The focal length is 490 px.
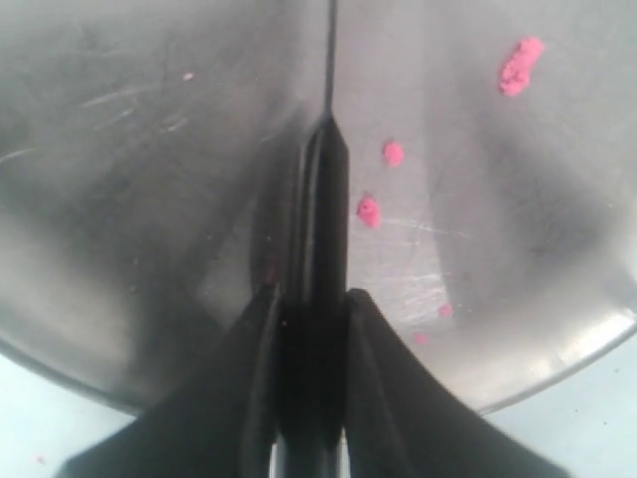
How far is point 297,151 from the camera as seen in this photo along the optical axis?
12.3 cm

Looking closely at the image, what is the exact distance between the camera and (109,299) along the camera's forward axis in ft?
0.399

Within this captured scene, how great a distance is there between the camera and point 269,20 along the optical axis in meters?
0.116

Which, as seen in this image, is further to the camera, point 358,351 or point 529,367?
point 529,367

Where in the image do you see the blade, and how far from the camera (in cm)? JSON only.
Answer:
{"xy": [328, 81], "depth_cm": 12.2}

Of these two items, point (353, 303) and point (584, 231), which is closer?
point (353, 303)

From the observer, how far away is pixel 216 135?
11.9cm

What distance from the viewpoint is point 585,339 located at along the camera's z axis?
6.20 inches

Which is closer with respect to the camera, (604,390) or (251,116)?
(251,116)

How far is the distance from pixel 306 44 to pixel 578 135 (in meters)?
0.084

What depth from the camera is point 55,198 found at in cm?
11.4

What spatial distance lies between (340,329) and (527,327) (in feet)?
0.249

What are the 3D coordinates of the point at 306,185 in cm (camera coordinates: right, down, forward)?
(-0.3, -0.8, 11.6)

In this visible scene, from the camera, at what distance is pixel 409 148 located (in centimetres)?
13.1

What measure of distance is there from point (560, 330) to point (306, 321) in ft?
0.306

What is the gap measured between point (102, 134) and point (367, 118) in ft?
0.210

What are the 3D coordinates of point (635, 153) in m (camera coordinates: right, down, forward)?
(0.096, -0.019, 0.150)

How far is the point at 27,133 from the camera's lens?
11.0 centimetres
